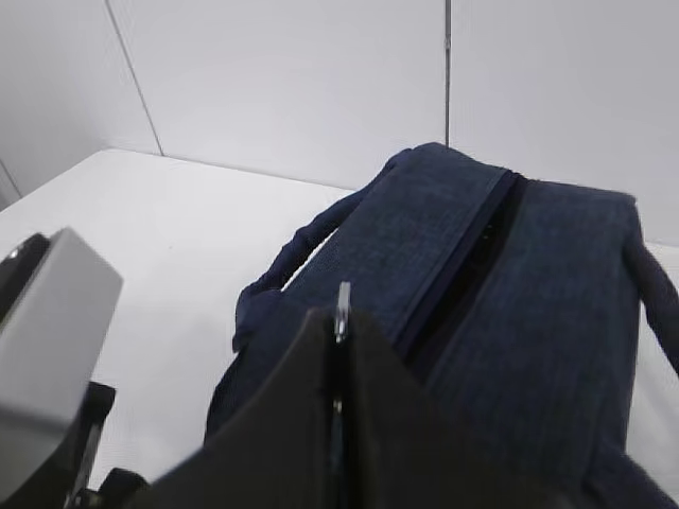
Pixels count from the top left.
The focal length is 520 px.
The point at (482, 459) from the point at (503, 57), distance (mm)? 422 mm.
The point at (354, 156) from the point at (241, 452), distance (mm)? 518 mm.
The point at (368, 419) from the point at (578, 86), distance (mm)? 413 mm.
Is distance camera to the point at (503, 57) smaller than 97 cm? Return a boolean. True
